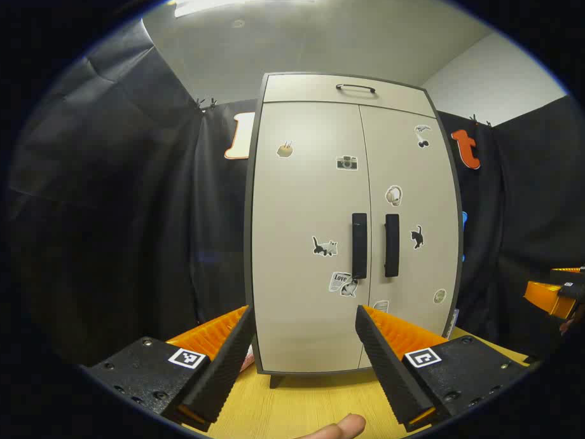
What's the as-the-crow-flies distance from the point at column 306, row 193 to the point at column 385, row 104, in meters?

Best guess: 0.366 m.

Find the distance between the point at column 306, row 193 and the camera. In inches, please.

Maybe 16.2 in.

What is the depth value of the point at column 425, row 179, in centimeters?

Approximately 40.0 cm.

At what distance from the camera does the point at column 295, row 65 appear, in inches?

Close to 53.6 in.

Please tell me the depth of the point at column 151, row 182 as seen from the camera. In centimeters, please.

Approximately 57.4 cm.

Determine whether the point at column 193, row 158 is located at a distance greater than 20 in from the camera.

yes

